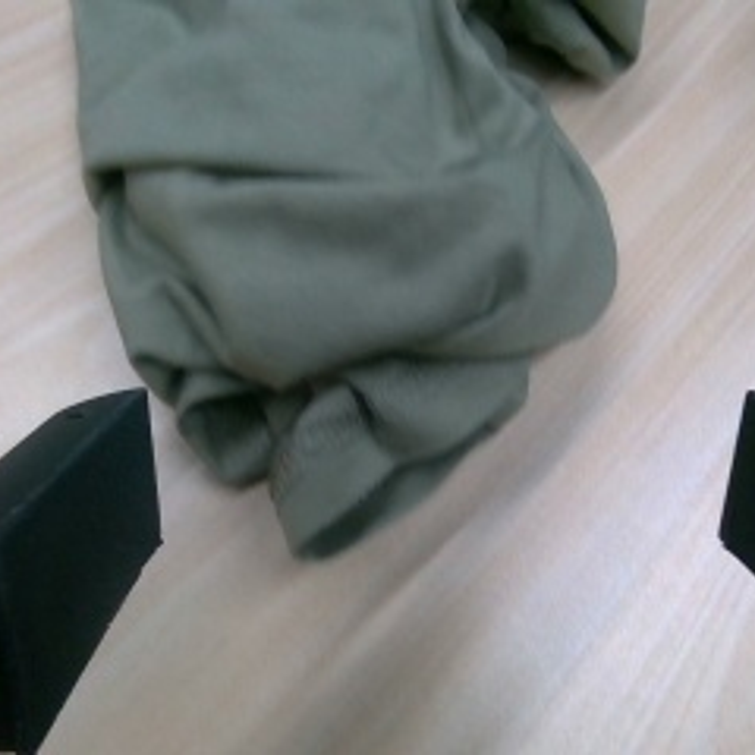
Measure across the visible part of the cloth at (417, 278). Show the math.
True size ≈ 12.6 cm
Opposite edges: (105, 278), (615, 278)
Size in the image = 615 - 105 = 510 px
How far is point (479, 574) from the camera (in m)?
0.170
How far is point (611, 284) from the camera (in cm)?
17.7
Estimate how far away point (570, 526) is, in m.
0.177
